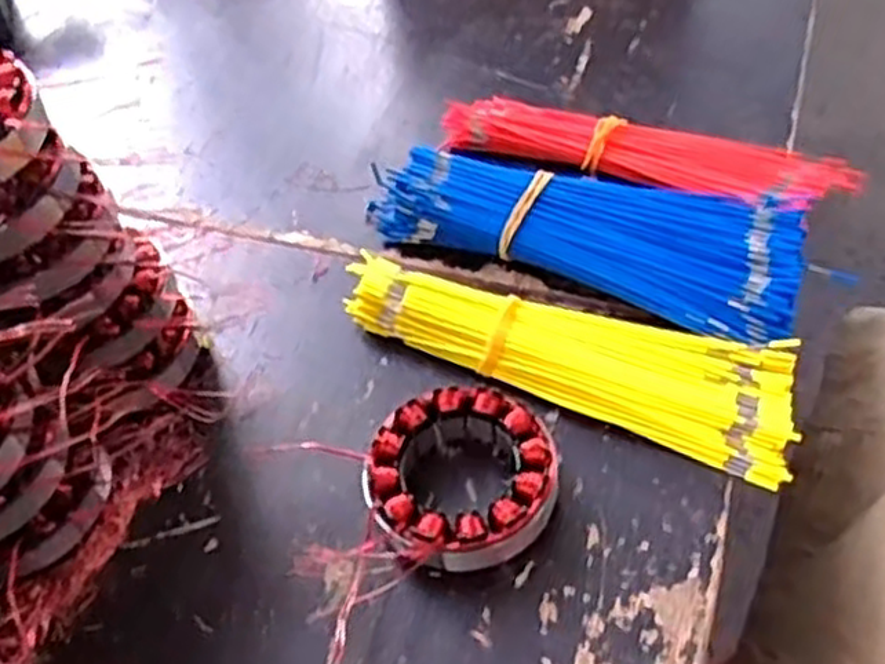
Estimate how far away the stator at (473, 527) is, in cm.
44.0
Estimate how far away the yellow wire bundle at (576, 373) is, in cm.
49.7
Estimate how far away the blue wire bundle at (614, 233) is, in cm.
54.7
